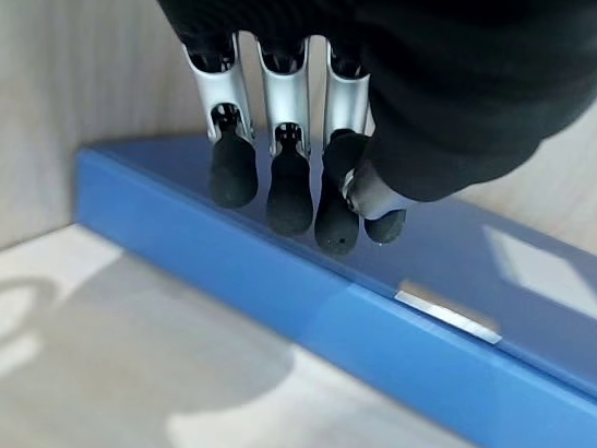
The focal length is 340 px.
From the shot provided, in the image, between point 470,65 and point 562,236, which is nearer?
point 470,65

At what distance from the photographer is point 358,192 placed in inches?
3.93

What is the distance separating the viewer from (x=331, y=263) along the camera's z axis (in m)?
0.136

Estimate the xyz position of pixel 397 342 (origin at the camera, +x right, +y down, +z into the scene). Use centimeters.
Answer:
(4.0, 4.7, 13.3)

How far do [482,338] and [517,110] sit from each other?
0.104 meters

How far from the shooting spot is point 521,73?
0.138ft

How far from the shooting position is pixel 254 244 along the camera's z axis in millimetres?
142

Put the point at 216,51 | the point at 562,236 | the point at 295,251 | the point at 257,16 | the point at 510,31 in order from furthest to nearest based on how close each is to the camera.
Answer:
the point at 562,236
the point at 295,251
the point at 216,51
the point at 257,16
the point at 510,31

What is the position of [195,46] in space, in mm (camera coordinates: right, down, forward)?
(-30, -53, 105)

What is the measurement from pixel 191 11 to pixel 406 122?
2.22 inches

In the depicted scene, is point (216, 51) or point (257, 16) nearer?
point (257, 16)

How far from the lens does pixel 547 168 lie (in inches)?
11.51

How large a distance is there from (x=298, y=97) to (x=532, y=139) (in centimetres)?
9.0

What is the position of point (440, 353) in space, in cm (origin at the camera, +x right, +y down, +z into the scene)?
(5.5, 5.0, 12.7)

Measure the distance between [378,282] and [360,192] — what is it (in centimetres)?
5.1

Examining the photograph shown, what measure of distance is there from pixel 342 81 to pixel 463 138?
2.87 inches

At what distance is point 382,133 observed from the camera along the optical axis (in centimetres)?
6.7

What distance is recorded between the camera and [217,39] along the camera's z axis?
103 millimetres

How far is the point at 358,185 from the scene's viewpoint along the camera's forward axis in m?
0.098

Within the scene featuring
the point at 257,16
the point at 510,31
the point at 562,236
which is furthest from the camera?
the point at 562,236

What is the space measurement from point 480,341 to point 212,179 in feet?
0.377

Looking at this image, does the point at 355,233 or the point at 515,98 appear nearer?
the point at 515,98

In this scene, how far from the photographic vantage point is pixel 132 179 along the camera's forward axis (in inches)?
6.21
